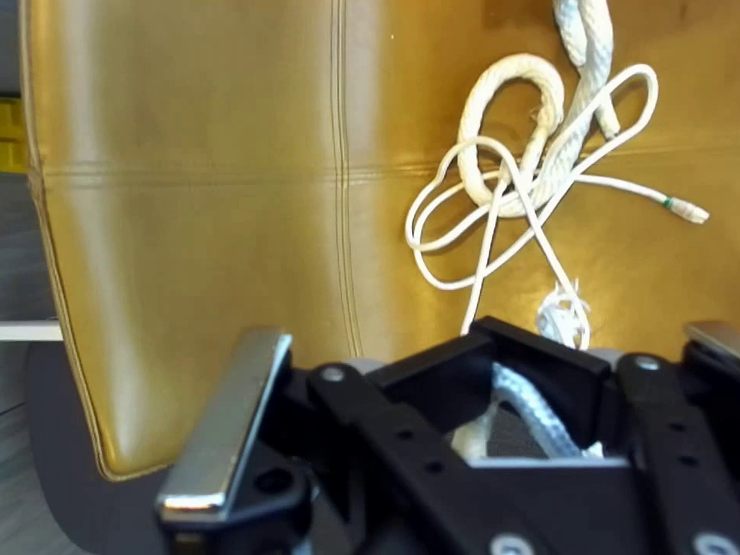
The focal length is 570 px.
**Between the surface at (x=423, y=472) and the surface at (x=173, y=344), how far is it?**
29.2 centimeters

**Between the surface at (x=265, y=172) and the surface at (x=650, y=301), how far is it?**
33.5 centimeters

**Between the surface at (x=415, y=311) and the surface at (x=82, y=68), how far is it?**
33.5 centimeters

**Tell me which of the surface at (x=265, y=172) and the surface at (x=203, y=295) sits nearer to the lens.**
the surface at (x=203, y=295)

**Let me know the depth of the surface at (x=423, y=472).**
8.3 centimeters

